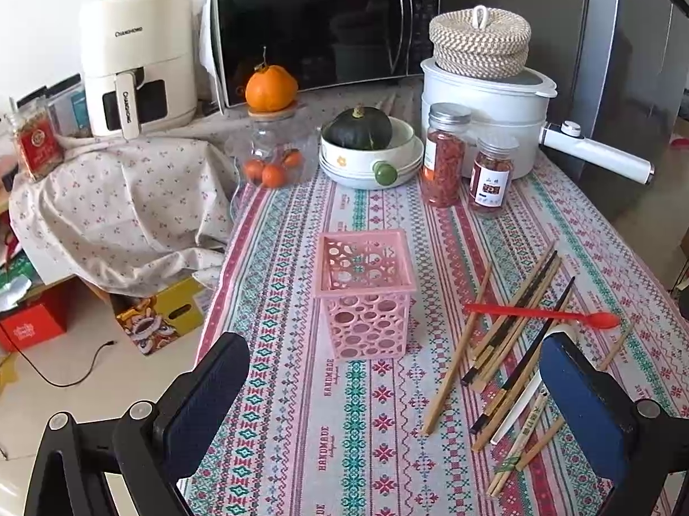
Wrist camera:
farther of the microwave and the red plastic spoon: the microwave
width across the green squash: 4.0 inches
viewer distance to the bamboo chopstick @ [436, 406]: 10.6 inches
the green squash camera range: 19.9 inches
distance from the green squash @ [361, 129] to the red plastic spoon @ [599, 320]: 16.5 inches
